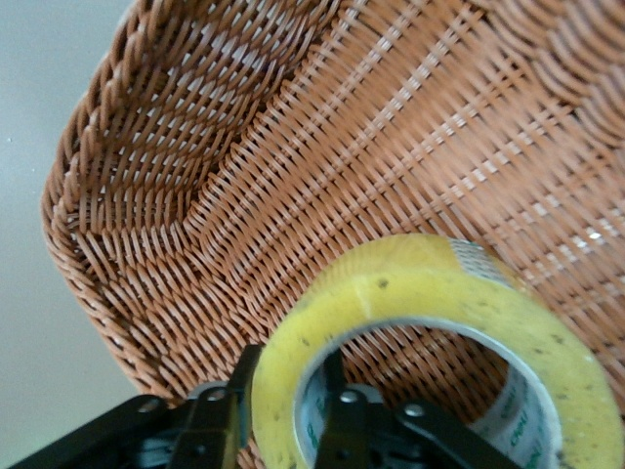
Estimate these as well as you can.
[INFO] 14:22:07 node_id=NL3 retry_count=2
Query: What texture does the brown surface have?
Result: Woven wicker
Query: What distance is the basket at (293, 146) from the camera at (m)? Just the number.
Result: 0.182
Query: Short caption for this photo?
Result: Gripper holding tape over a basket
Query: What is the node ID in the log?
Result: The node ID is NL3.
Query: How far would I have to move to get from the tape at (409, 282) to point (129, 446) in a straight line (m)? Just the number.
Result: 0.087
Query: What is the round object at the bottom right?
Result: It is a roll of yellowish clear packing tape.
